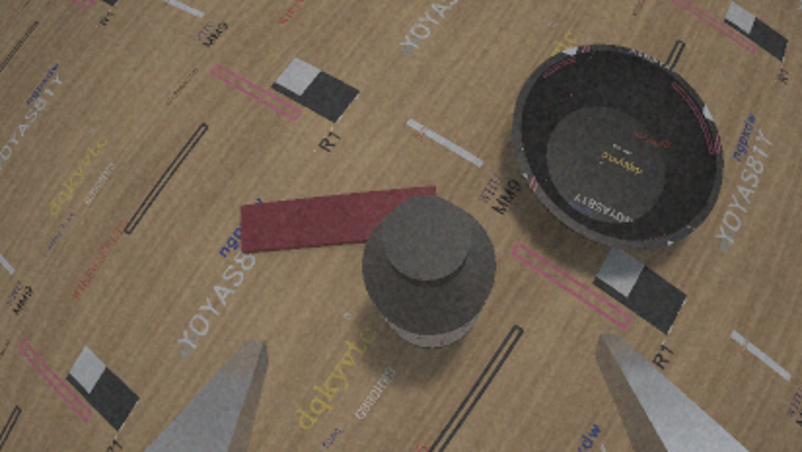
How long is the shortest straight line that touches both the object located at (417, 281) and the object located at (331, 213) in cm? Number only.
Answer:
1.0
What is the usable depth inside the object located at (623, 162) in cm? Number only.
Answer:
3.4
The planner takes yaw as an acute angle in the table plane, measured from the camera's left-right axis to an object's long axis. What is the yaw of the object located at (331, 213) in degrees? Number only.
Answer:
4
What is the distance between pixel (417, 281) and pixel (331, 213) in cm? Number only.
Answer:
15.2
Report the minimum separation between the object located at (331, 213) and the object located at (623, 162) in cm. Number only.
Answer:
5.4
